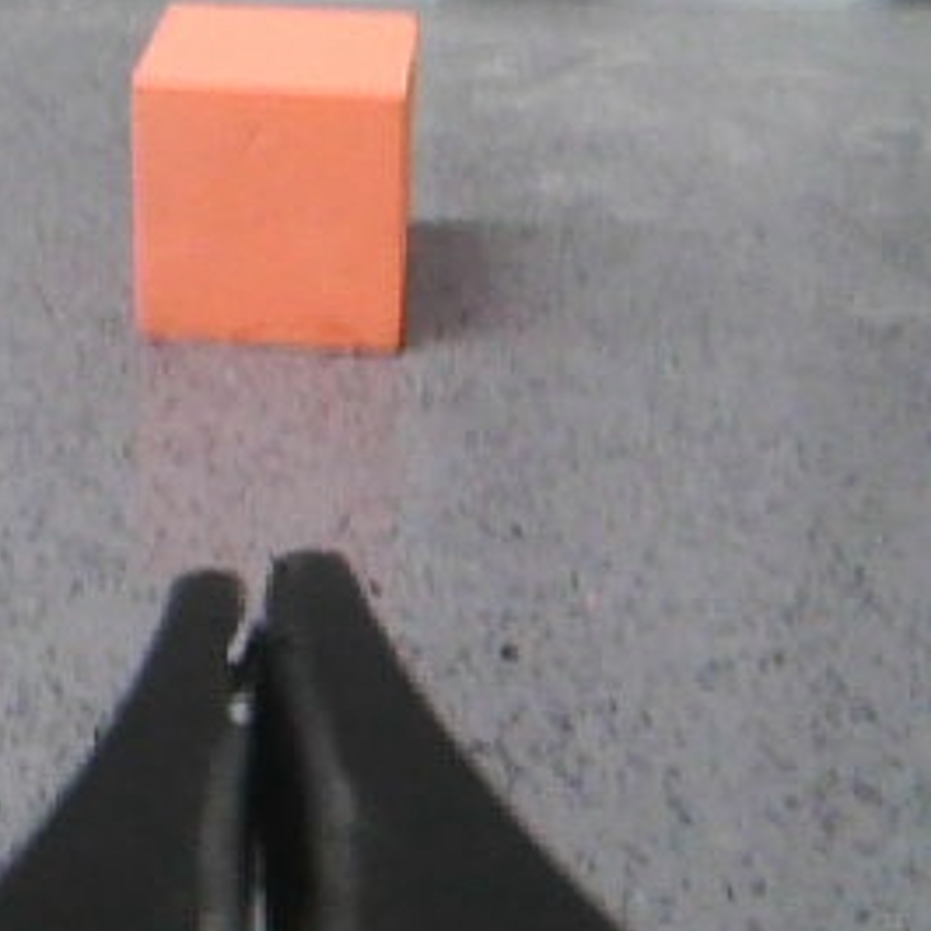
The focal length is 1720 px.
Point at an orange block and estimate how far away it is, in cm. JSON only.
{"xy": [271, 106], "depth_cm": 36.3}
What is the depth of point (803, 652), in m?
0.285
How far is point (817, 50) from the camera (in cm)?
61.2
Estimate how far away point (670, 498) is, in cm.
32.9
